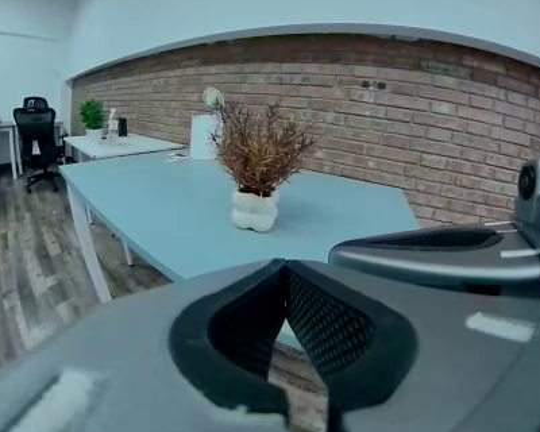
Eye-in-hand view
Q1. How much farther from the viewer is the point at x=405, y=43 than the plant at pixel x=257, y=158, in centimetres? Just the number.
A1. 20.8

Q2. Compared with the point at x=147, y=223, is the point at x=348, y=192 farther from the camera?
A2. yes

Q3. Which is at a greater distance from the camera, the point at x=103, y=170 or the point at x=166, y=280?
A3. point at x=166, y=280

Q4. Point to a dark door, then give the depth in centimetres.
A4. not in the image

